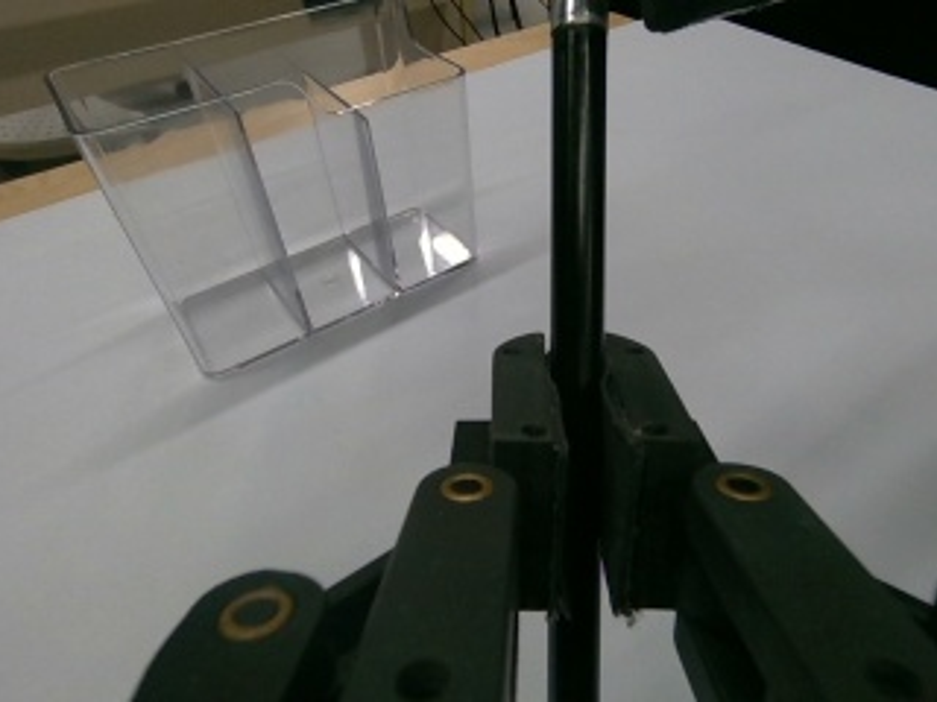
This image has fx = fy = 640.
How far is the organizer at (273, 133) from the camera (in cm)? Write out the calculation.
True span ~ 12.3 cm
Edges: (123, 230), (460, 78)
Apparent span = sqrt((460 - 123)**2 + (230 - 78)**2) = 370 px
Depth = focal length * true span / apparent span = 640 * 12.3 / 370 = 21.3 cm
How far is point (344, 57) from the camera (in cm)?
25.6
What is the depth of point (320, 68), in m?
0.254
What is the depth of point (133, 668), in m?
0.169
